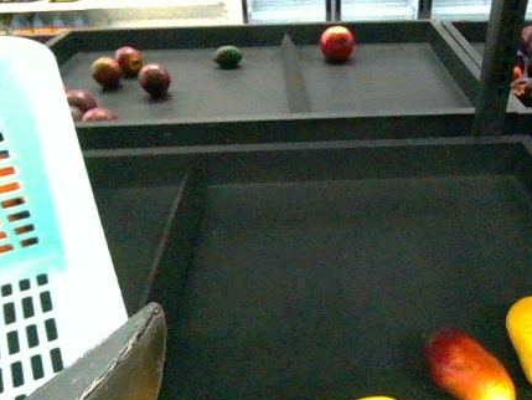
open gripper how much for the single red apple? (in metres) 0.10 m
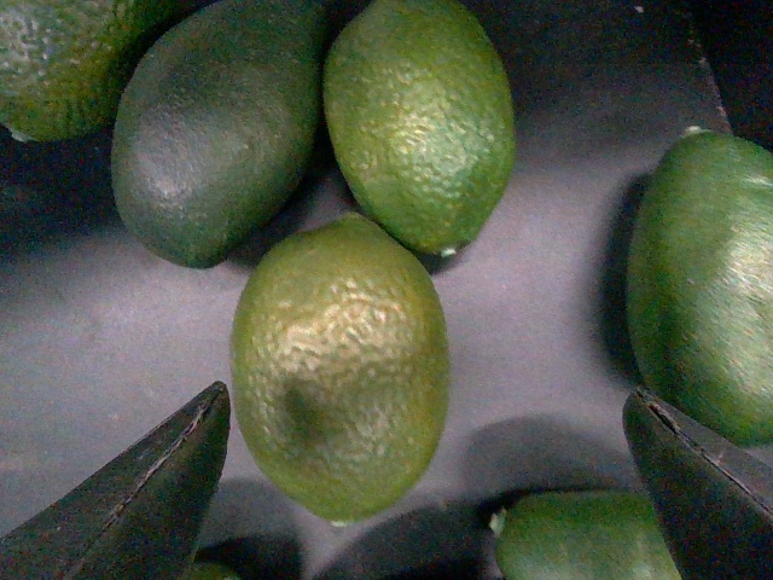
open gripper how much for the paler fruit? (in metres) 0.06 m
